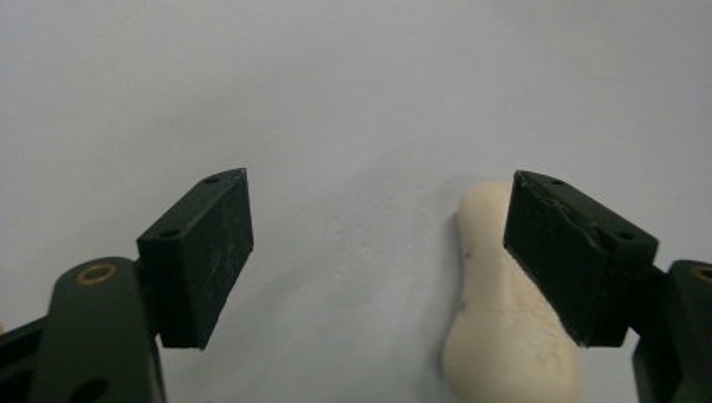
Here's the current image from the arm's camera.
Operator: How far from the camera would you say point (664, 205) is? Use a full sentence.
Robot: From the viewpoint of this photo, point (664, 205) is 19.7 cm away.
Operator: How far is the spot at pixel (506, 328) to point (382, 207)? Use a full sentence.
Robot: The actual distance between the spot at pixel (506, 328) and point (382, 207) is close to 7.3 cm.
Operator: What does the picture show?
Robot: Two black gripper fingers are above a pale surface, with a smooth cream-colored object near the right finger.
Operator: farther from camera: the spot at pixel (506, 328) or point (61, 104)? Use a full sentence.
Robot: Looking at the spot at pixel (506, 328) and point (61, 104), the one further back is point (61, 104).
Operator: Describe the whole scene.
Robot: Two dark gripper fingers come in from the left and right sides, with a wide gap between them. A rounded, cream-colored object with a narrower middle lies at the lower right, partly hidden by the right finger. The surface below is plain and whitish-grey, with soft shadows.
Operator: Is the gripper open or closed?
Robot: The gripper is open.
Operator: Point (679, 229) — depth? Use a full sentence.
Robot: From where the picture was taken, point (679, 229) is about 19.3 cm away.
